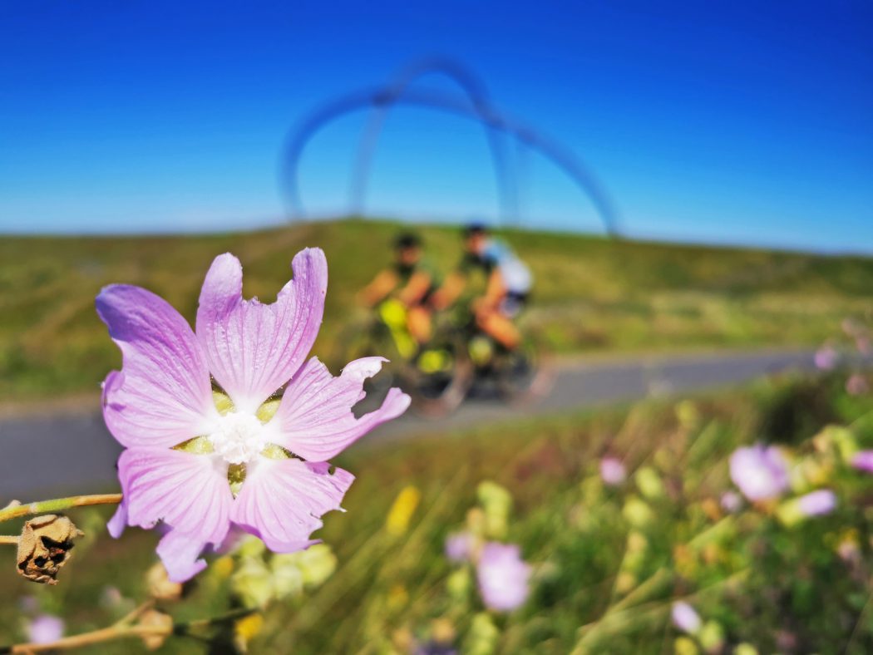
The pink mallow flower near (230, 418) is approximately 0.06 metres in width.
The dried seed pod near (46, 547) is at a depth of 0.16 metres.
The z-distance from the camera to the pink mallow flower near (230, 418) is 0.19 metres.
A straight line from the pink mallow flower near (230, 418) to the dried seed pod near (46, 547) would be 0.04 metres long.
